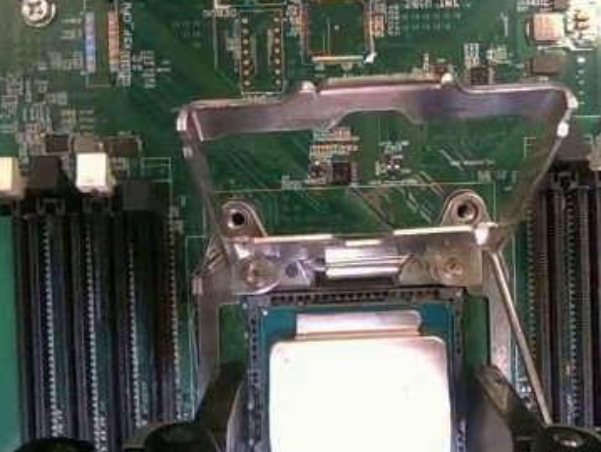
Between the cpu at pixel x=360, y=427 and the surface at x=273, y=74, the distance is 8.6 centimeters.
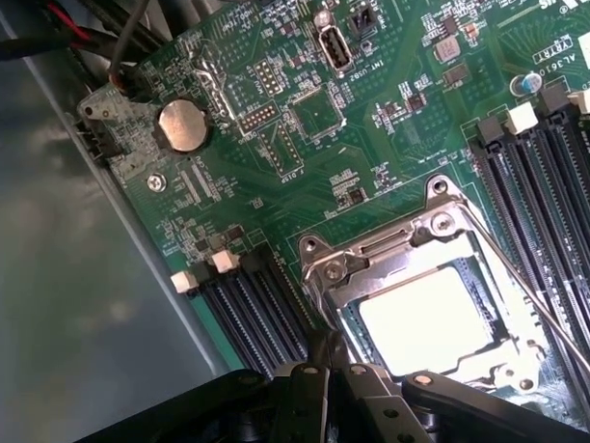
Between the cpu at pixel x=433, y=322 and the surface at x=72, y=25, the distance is 17.3 centimeters.
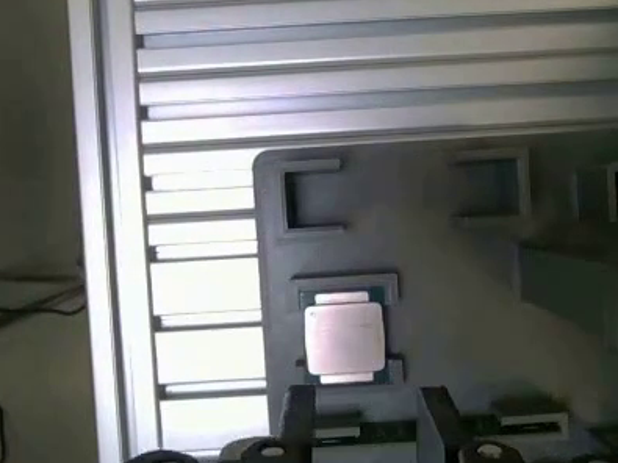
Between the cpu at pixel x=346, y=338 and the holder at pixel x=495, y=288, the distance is 8.8 centimeters.
